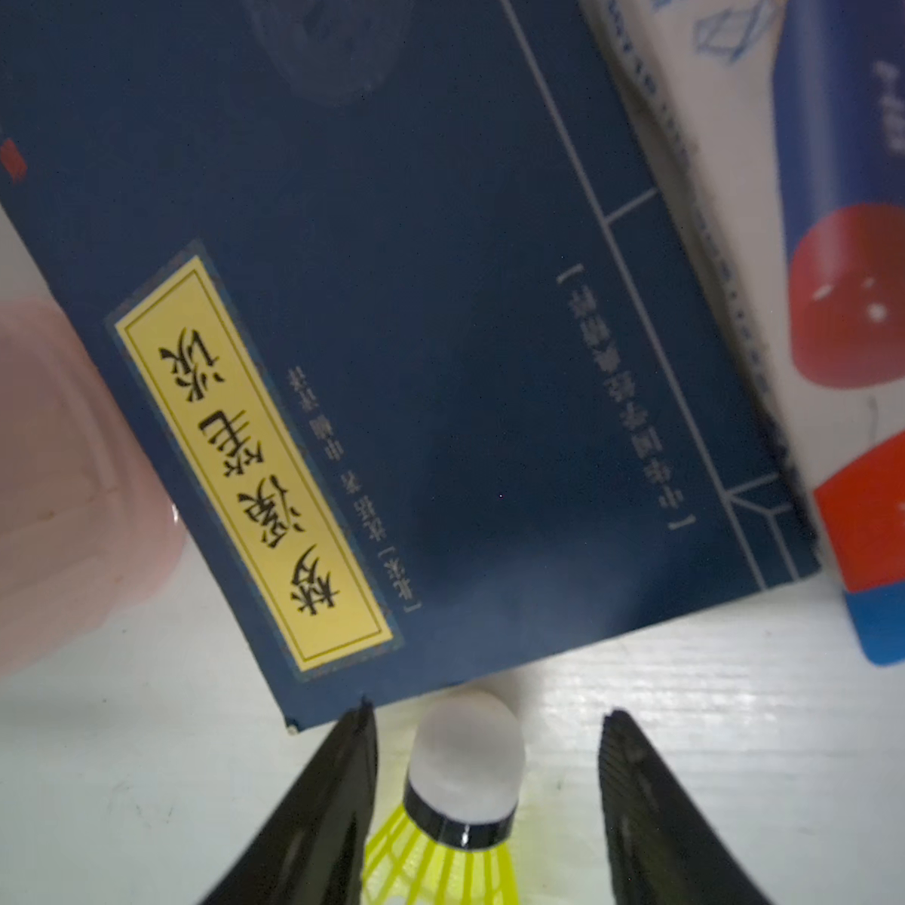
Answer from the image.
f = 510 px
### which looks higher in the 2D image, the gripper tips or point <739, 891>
the gripper tips

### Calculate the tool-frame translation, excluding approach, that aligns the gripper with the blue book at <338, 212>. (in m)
0.027 m left and 0.082 m up

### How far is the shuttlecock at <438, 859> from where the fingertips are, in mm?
about 42 mm

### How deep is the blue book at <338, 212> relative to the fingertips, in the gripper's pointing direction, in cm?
about 4.5 cm

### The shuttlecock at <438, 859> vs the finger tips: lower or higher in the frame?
lower

